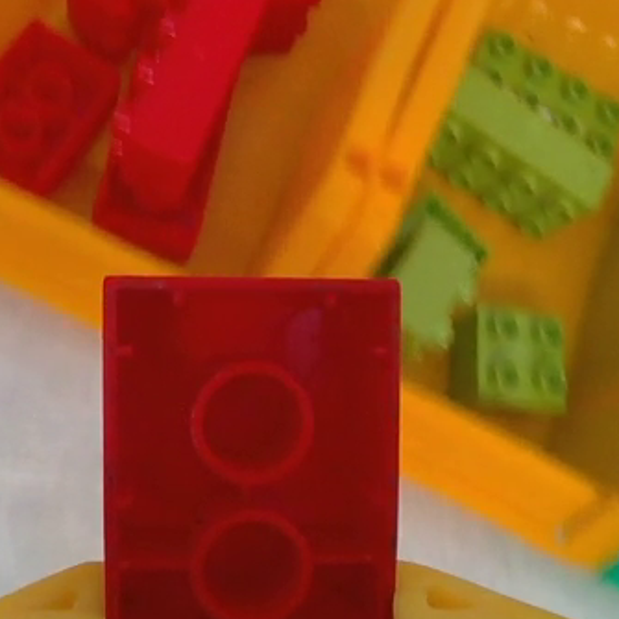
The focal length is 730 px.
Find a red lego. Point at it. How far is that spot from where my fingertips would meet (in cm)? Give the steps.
Where the fingertips would meet: pixel (250, 605), depth ≈ 9.3 cm
Red lego: pixel (252, 388), depth ≈ 7.2 cm
Ahead = object depth − fingertip depth = 7.2 − 9.3 = -2.1 cm
Right of the fingertips ≈ 0.0 cm
Down from the fingertips ≈ -2.9 cm
Distance = √(ahead² + right² + down²) = √((-2.1)² + 0.0² + (-2.9)²) = 3.6 cm
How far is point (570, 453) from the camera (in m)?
0.237
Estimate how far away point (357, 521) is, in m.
0.074
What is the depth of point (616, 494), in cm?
20.8
